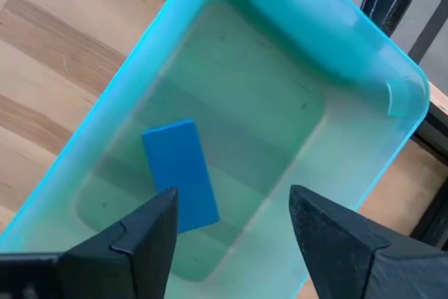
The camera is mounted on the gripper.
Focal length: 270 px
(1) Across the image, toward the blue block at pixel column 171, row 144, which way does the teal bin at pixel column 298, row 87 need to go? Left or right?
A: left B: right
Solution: A
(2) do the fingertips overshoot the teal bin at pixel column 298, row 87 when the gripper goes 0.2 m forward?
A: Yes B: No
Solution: A
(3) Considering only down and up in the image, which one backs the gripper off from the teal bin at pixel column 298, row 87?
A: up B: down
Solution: B
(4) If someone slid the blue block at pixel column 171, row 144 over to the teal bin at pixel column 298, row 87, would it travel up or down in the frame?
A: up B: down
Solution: A
